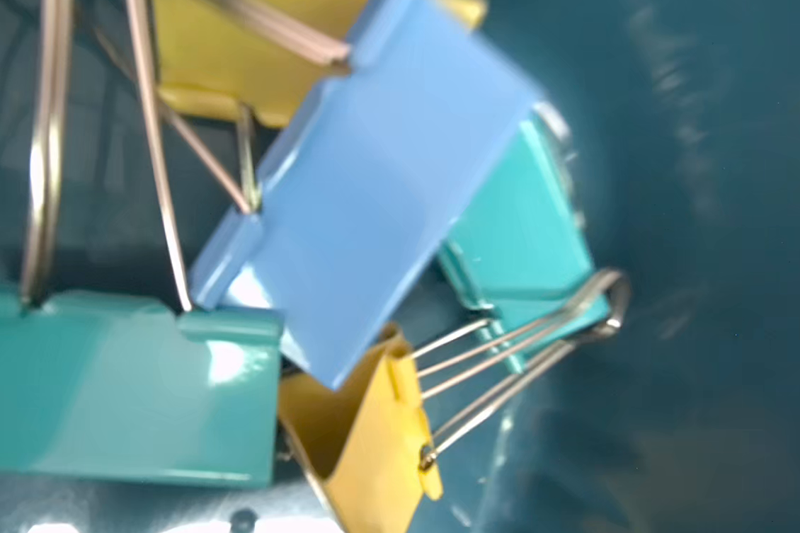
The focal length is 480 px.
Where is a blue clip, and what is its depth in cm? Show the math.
Pixel: (376, 165)
Endpoints: (293, 118), (451, 224)
Size in pixels = √((451 − 293)² + (224 − 118)²) = 190 px
Physical size ≈ 2.9 cm
Depth = focal length × physical size ÷ size in pixels = 480 × 2.9 ÷ 190 = 7.3 cm
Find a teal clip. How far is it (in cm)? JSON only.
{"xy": [103, 386], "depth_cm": 7.5}
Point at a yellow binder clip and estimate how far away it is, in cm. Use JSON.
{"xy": [367, 490], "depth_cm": 9.1}
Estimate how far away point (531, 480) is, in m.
0.124
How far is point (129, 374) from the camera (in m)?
0.076
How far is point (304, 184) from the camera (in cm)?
7.5
